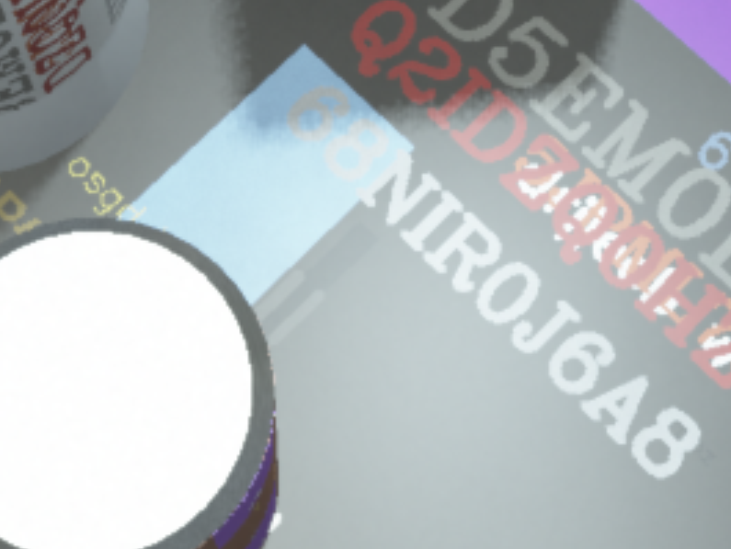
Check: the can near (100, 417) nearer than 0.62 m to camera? yep
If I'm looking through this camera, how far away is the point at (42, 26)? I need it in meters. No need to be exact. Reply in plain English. About 0.38 m from the camera.
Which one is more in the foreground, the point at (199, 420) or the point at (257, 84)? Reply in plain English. Going with the point at (199, 420).
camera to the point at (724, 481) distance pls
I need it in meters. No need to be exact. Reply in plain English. 0.44 m, roughly.
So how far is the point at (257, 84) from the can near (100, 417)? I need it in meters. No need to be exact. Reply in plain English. The distance is about 0.16 m.
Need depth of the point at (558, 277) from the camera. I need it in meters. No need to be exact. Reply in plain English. Close to 0.45 m.
